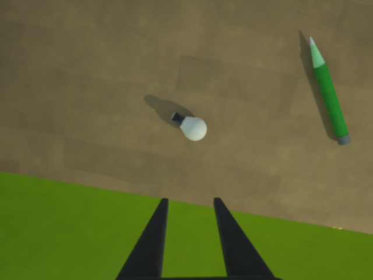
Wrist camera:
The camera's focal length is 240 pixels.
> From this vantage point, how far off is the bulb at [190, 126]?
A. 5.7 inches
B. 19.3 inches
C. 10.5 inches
C. 10.5 inches
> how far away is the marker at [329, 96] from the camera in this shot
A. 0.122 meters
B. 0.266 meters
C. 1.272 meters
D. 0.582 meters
B. 0.266 meters
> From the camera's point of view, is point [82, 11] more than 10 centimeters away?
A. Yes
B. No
A. Yes
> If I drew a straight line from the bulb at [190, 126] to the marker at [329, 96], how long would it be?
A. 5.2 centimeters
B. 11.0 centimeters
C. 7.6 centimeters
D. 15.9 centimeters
D. 15.9 centimeters
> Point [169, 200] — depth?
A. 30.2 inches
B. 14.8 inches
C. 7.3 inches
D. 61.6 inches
A. 30.2 inches
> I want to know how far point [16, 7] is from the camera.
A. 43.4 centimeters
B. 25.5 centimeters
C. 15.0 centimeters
B. 25.5 centimeters
